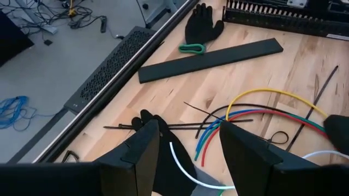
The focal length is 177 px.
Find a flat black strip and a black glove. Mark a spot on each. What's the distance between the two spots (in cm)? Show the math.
Flat black strip: pixel (212, 57), depth: about 48.6 cm
Black glove: pixel (203, 27), depth: about 54.1 cm
Offset across the image: about 10.7 cm
Depth offset = 54.1 - 48.6 = 5.5 cm
Total distance = sqrt(offset across the image^2 + depth offset^2) = sqrt(10.7^2 + 5.5^2) = 12.0 cm
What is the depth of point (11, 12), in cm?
206.0
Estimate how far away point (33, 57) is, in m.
1.921
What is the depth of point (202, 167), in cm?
34.5
